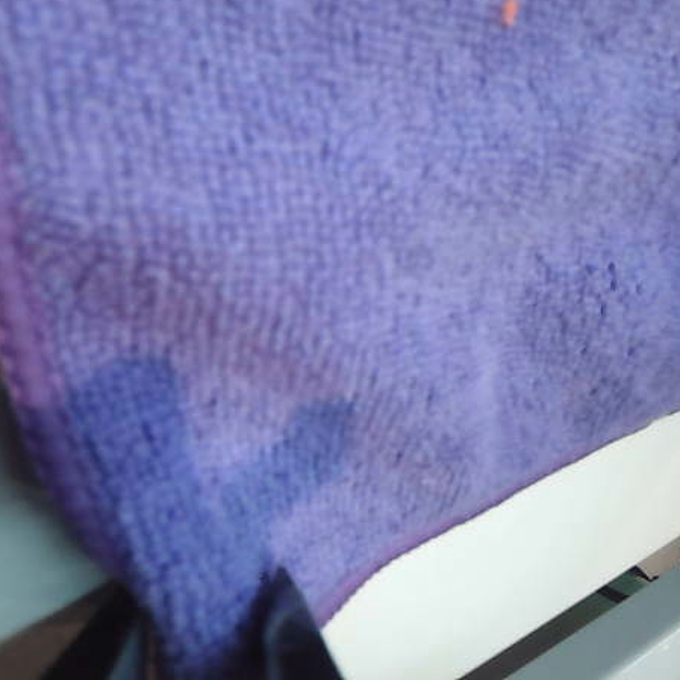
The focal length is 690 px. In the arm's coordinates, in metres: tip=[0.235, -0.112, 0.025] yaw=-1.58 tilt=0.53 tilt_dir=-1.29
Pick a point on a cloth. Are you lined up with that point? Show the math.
Cloth: at (352, 240)
Spot straight below the gripper: (204, 593)
Error right in the image ≈ 0.022 m
Error up in the image ≈ 0.047 m
Image right, in the arm's axes = (cos(yaw), sin(yaw)) = (cos(-1.58), sin(-1.58)) = (-0.009, -1.000)
Image up, in the arm's axes = (-sin(yaw), cos(yaw)) = (1.000, -0.009)
Move = error right × image right + error up × image up = 0.022 × (-0.009, -1.000) + 0.047 × (1.000, -0.009) = (0.047, -0.022) m
Target = tip + move = (0.235, -0.112) + (0.047, -0.022) = (0.282, -0.134) m
Length of the move = √(0.047² + (-0.022)²) = 0.052 m
Lined up (within 0.02 m)? 0.052 ≥ 0.02, so no
